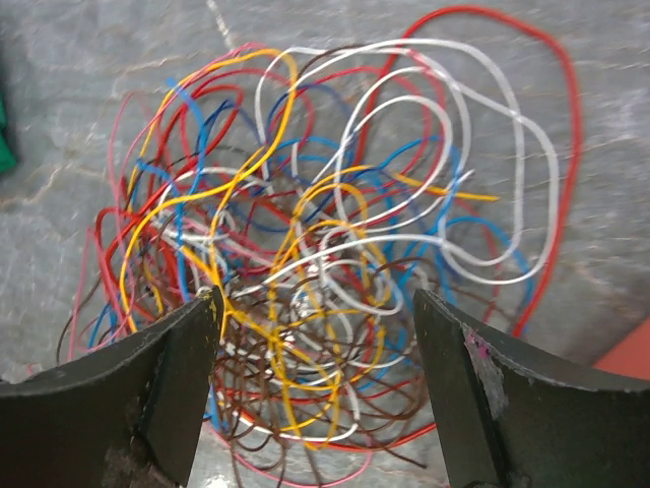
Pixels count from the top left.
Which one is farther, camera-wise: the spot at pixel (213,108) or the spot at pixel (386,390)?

spot at pixel (213,108)

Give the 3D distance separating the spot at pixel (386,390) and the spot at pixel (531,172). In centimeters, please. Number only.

15

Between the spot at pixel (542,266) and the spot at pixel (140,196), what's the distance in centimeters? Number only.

27

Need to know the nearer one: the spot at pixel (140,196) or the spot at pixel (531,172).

spot at pixel (531,172)

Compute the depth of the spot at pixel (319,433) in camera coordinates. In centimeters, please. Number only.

24

